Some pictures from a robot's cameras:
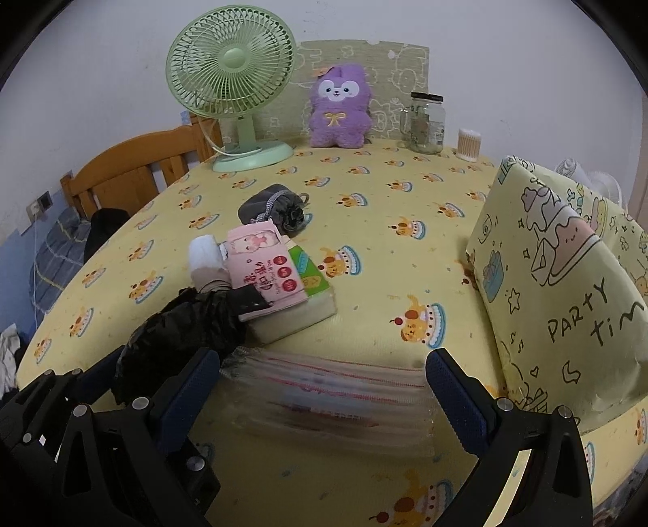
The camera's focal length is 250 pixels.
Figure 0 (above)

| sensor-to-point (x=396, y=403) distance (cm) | 11 |
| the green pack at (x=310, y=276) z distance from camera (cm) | 15 |
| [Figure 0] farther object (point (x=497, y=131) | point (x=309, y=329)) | point (x=497, y=131) |
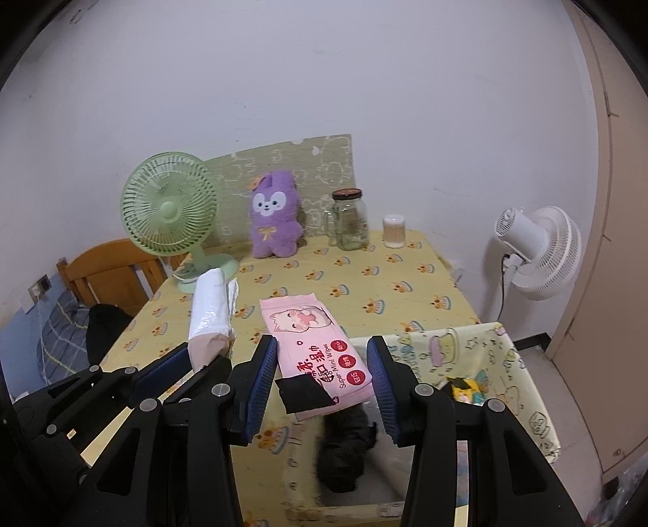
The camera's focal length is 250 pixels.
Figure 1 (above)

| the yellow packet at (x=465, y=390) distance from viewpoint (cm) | 20 |
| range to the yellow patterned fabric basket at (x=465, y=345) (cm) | 21 |
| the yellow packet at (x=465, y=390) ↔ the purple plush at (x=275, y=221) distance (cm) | 53 |
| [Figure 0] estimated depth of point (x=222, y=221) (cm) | 27 |
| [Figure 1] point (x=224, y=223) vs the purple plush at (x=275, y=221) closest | purple plush at (x=275, y=221) |
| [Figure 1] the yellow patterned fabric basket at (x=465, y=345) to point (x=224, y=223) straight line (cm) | 69 |
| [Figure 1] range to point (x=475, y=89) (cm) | 45 |
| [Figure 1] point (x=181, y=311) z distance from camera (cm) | 47 |
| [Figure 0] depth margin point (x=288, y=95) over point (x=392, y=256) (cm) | 30 |
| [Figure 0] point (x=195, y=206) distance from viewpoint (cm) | 31 |
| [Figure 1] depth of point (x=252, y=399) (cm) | 8 |
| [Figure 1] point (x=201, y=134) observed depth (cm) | 56 |
